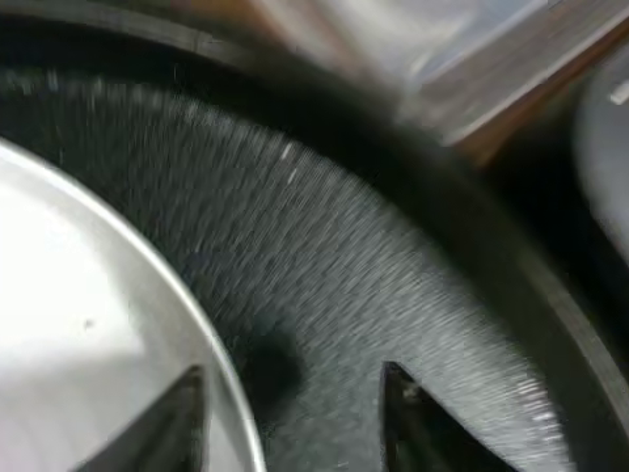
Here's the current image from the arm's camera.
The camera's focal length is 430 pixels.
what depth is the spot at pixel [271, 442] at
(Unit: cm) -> 11.6 cm, roughly.
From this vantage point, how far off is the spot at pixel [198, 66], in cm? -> 11.2 cm or so.
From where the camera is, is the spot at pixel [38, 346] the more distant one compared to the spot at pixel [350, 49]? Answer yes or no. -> no
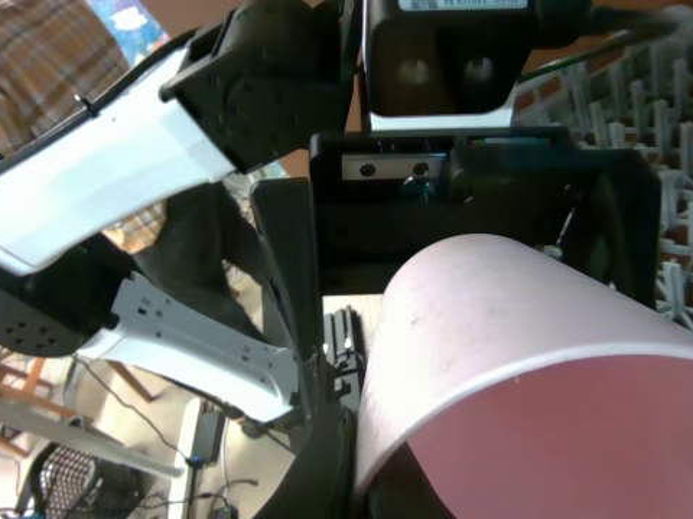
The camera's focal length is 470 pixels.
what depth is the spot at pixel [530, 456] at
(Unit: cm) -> 11.9 cm, roughly.
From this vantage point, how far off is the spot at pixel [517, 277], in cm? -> 9.1 cm or so.
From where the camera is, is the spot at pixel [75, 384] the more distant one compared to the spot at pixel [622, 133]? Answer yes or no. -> yes
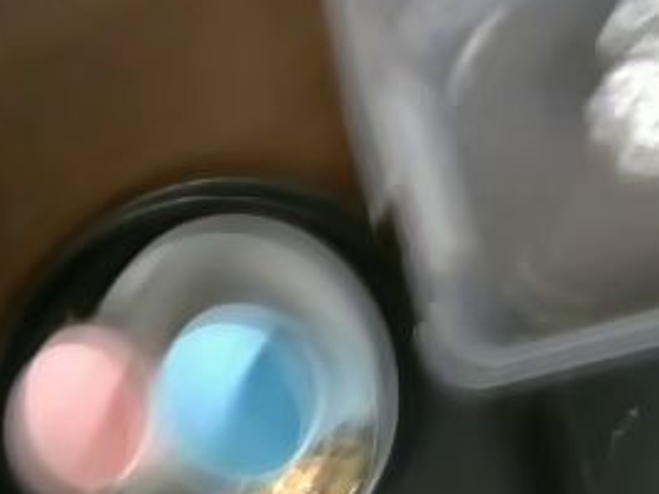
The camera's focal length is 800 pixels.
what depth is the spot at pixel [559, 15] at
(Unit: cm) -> 38.7 cm, roughly.
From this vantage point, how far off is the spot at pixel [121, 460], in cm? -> 36.3 cm or so.
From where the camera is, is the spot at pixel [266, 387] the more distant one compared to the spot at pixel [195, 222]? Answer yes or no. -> no
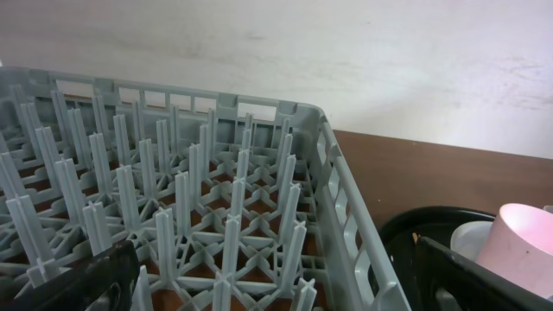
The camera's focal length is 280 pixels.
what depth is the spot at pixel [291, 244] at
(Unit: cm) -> 23.3 cm, roughly.
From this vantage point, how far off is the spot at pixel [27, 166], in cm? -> 35.4 cm or so.
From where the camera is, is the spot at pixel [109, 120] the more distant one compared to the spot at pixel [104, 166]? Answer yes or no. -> yes
